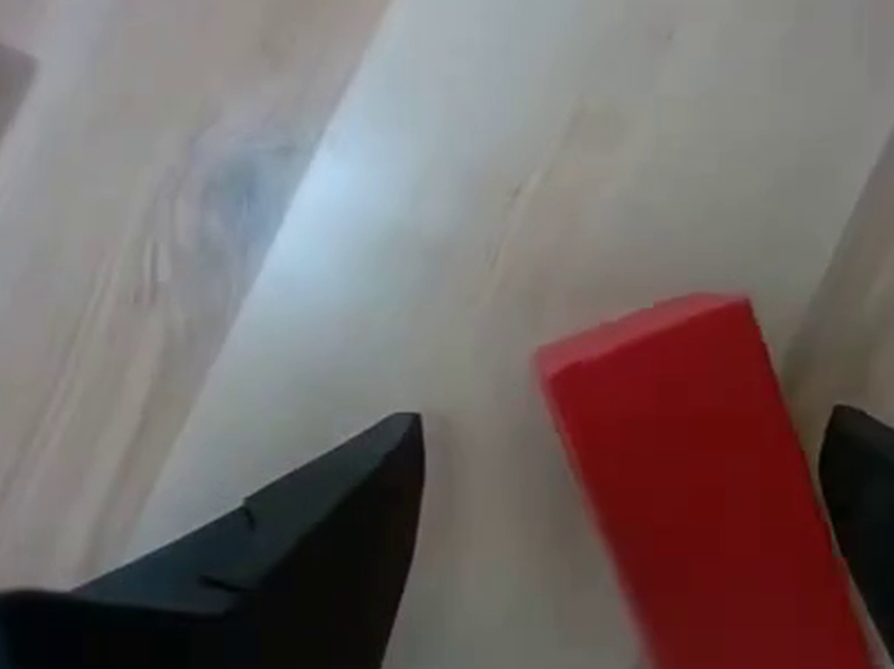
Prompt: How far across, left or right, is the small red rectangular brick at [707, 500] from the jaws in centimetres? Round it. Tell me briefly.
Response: About 1 centimetre to the right, I think.

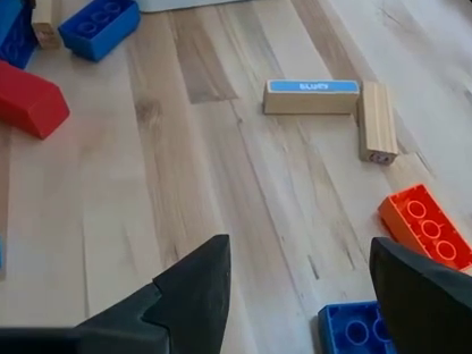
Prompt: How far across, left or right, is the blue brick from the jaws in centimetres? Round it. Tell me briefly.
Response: About 4 centimetres to the right, I think.

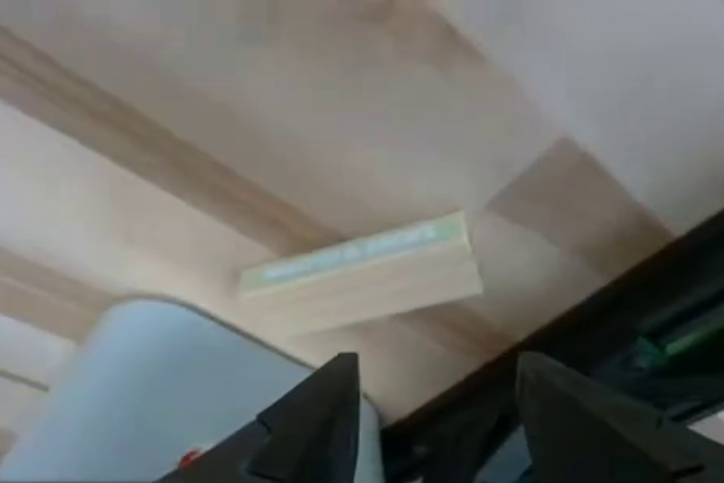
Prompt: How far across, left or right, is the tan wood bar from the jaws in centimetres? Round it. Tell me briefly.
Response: About 2 centimetres to the left, I think.

